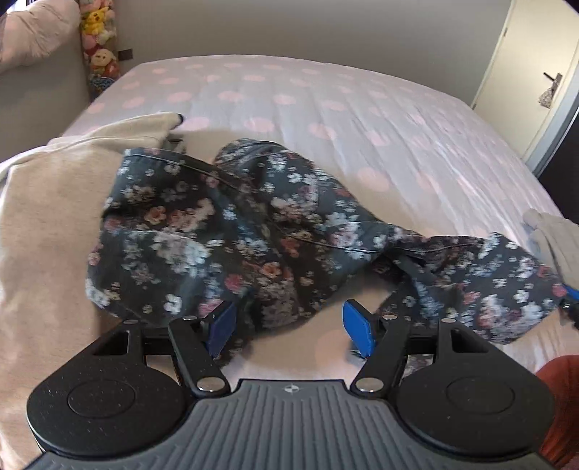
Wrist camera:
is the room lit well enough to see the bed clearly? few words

yes, well lit

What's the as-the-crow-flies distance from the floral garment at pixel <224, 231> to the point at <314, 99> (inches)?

22.8

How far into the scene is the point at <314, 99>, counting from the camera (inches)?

26.8

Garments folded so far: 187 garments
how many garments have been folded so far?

187 garments

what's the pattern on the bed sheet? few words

pale pink polka dots

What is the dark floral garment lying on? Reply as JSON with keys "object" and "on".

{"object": "dark floral garment", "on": "bed"}

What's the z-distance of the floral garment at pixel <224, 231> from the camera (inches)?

10.6

